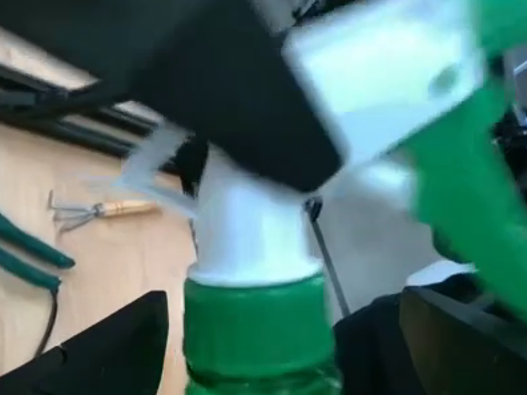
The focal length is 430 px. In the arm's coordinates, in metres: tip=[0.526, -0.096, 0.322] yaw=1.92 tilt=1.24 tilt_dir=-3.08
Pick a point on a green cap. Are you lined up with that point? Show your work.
Green cap: pixel (252, 315)
Going straight down, the gripper lands at: (281, 303)
Error right in the picture ≈ -0.023 m
Error up in the picture ≈ -0.022 m
Picture right, in the arm's axes = (cos(yaw), sin(yaw)) = (cos(1.92), sin(1.92)) = (-0.342, 0.940)
Picture up, in the arm's axes = (-sin(yaw), cos(yaw)) = (-0.940, -0.342)
Move = error right × picture right + error up × picture up = -0.023 × (-0.342, 0.940) + (-0.022) × (-0.940, -0.342) = (0.029, -0.014) m
Goal = tip + move = (0.526, -0.096) + (0.029, -0.014) = (0.555, -0.110) m
Distance to move = √(0.029² + (-0.014)²) = 0.032 m
Lined up (within 0.02 m)? 0.032 ≥ 0.02, so no
